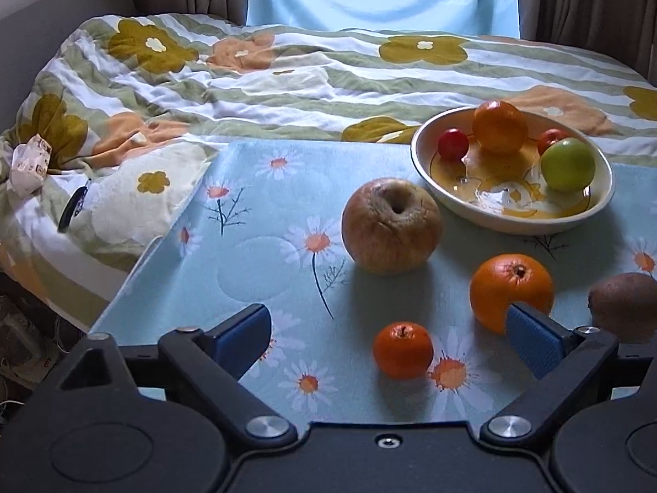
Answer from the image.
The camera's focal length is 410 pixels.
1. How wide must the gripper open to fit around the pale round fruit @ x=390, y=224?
Somewhere near 7 cm.
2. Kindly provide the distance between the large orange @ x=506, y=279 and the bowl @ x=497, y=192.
I'd say 14 cm.
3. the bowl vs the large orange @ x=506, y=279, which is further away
The bowl, by depth.
